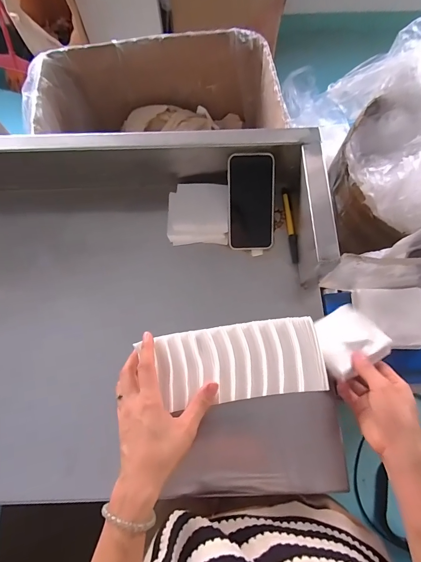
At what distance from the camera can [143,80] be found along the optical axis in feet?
2.99

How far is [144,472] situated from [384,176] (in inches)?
35.03

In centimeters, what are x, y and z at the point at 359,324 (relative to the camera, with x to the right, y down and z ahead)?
(21.7, 6.3, 48.0)

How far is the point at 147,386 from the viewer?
37.8cm

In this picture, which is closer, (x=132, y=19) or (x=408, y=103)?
(x=408, y=103)

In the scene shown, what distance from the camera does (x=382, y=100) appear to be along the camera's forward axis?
956 millimetres

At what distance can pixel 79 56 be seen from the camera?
82.2 centimetres

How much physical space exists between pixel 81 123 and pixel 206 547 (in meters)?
1.03

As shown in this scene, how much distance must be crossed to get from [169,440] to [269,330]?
17.9cm

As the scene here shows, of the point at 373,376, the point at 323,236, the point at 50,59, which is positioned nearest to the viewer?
the point at 373,376

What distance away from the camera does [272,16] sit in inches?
56.96

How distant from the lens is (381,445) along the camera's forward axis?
38.3 centimetres

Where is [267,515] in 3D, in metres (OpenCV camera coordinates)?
(0.069, 0.283, 0.396)

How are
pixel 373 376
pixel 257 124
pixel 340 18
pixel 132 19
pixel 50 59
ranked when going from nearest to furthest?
pixel 373 376
pixel 50 59
pixel 257 124
pixel 132 19
pixel 340 18

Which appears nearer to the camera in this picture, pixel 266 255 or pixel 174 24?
pixel 266 255

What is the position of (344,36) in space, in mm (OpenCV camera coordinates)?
(726, -1325, 1781)

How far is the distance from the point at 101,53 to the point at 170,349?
811mm

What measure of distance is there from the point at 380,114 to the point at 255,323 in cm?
89.2

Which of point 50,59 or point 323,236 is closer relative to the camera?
point 323,236

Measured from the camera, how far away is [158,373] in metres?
0.41

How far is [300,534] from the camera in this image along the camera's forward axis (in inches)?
13.98

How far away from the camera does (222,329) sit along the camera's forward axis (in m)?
0.43

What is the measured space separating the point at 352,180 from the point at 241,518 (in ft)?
2.68
